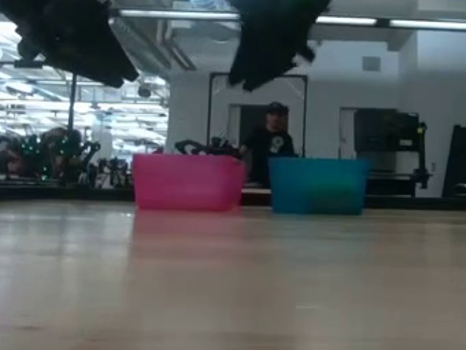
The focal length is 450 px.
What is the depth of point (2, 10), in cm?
39.8
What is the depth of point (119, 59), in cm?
43.3
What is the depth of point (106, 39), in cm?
42.2
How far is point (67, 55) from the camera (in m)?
0.46
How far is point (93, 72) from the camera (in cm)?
46.9
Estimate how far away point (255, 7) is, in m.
0.46
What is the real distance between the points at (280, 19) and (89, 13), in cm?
18.2
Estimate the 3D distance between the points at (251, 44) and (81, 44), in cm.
18.5
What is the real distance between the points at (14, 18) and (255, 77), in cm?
26.9
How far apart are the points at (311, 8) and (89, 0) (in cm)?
24.8
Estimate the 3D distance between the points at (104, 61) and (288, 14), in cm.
20.8
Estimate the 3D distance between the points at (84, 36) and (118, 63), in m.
0.04
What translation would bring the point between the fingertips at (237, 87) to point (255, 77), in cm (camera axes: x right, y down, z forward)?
2.1, -1.5, 1.8
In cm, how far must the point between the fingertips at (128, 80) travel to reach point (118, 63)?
3.8
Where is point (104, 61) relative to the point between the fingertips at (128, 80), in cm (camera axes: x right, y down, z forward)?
-0.5, -1.2, -4.6
